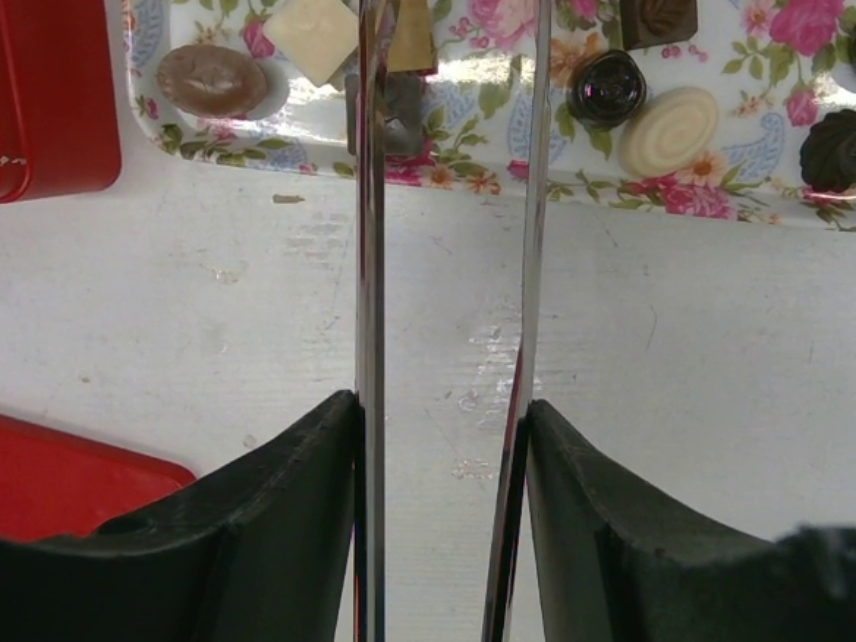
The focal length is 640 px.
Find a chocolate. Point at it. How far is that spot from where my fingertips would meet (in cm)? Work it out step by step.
Where the fingertips would meet: at (442, 410), depth ≈ 14.9 cm
Chocolate: at (845, 145), depth ≈ 22.3 cm
Ahead = object depth - fingertip depth = 22.3 - 14.9 = 7.4 cm
Right of the fingertips ≈ 14.0 cm
Down from the fingertips ≈ -8.5 cm
Total distance = √(ahead² + right² + down²) = √(7.4² + 14.0² + (-8.5)²) = 18.0 cm
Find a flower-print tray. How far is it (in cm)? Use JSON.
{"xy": [762, 57], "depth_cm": 23.0}
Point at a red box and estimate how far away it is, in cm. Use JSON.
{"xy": [38, 15], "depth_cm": 19.8}
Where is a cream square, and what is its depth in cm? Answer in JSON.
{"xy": [310, 30], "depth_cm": 21.5}
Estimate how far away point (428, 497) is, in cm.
29.0
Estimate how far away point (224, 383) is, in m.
0.277
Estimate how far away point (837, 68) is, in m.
0.230
